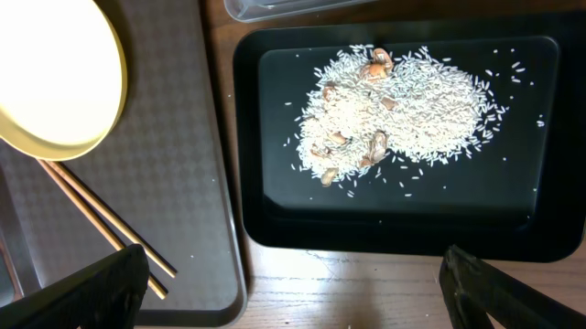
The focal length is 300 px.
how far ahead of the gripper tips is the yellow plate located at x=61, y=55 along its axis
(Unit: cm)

24.7cm.

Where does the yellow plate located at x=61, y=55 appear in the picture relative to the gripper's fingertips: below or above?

Above.

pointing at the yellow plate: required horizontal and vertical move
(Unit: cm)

23.7cm left / 4.7cm up.

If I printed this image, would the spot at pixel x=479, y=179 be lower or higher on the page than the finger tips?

Higher.

